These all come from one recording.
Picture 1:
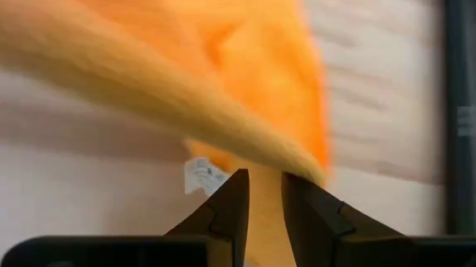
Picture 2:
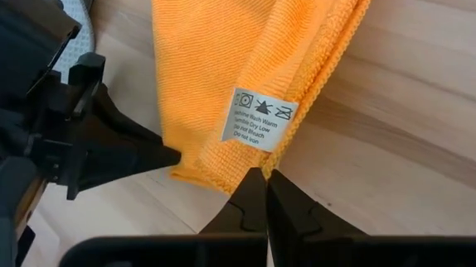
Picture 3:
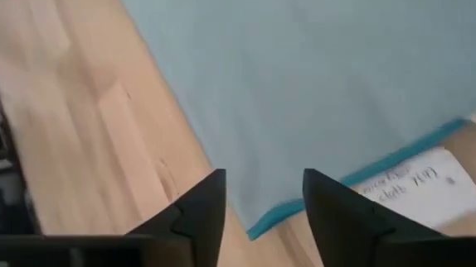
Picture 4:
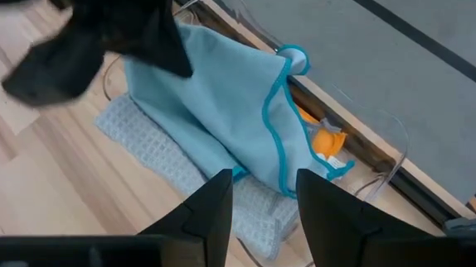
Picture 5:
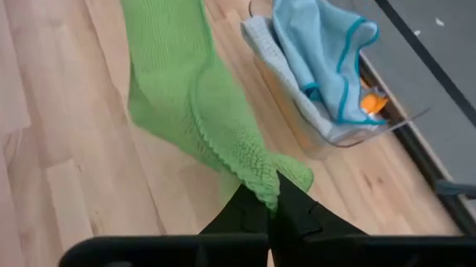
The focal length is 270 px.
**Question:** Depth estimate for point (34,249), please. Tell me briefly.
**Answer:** The camera's distance to point (34,249) comes out to 36.7 cm.

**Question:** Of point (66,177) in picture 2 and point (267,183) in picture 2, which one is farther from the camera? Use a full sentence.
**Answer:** Out of point (267,183) in picture 2 and point (66,177) in picture 2, the one further from the camera is point (66,177) in picture 2.

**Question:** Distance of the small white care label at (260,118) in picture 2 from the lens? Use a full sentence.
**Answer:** The small white care label at (260,118) in picture 2 is at a depth of 12.3 cm.

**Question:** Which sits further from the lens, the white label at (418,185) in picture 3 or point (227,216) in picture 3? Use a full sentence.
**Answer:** Seen from the camera, of point (227,216) in picture 3 and the white label at (418,185) in picture 3 the further one is point (227,216) in picture 3.

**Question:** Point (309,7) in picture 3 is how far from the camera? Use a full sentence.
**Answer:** From the lens, point (309,7) in picture 3 is about 16.2 cm away.

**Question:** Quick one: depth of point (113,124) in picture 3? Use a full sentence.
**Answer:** From the lens, point (113,124) in picture 3 is about 26.6 cm away.

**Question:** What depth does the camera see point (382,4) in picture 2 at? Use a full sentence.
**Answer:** Relative to the camera, point (382,4) in picture 2 sits at a depth of 14.6 cm.

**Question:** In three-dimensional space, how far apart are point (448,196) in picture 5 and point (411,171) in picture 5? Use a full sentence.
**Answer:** A string stretched from point (448,196) in picture 5 to point (411,171) in picture 5 would measure 5.7 cm.

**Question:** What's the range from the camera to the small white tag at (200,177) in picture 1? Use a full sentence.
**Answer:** From the lens, the small white tag at (200,177) in picture 1 is about 19.4 cm away.

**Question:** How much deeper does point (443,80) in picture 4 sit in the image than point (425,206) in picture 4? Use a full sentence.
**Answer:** The difference in camera distance, point (443,80) in picture 4 minus point (425,206) in picture 4, is 97.6 cm.

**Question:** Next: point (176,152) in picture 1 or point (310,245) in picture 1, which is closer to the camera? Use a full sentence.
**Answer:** For point (176,152) in picture 1 versus point (310,245) in picture 1, closer to the camera is point (310,245) in picture 1.

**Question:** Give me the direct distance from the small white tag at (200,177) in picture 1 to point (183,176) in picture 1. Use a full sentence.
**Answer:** The small white tag at (200,177) in picture 1 and point (183,176) in picture 1 sit about 1.2 cm from each other.

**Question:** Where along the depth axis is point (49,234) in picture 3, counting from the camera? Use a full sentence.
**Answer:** The camera is separated from point (49,234) in picture 3 by 34.7 cm.

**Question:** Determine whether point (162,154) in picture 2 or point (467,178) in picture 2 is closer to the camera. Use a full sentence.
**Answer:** Of point (162,154) in picture 2 and point (467,178) in picture 2, the one in front from the camera's view is point (467,178) in picture 2.

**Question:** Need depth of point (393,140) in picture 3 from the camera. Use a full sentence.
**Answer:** Relative to the camera, point (393,140) in picture 3 sits at a depth of 14.3 cm.

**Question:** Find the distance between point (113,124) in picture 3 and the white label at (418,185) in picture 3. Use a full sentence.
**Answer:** As the crow flies, point (113,124) in picture 3 to the white label at (418,185) in picture 3 is 25.5 cm.

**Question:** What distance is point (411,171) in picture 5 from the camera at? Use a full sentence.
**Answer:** Along the camera's viewing axis, point (411,171) in picture 5 is 41.3 cm out.

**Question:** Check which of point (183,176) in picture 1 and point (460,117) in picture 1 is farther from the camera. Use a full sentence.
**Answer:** For point (183,176) in picture 1 versus point (460,117) in picture 1, the deeper object is point (460,117) in picture 1.

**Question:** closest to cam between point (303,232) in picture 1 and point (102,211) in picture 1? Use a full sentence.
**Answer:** Between point (102,211) in picture 1 and point (303,232) in picture 1, the nearer to the camera turns out to be point (303,232) in picture 1.

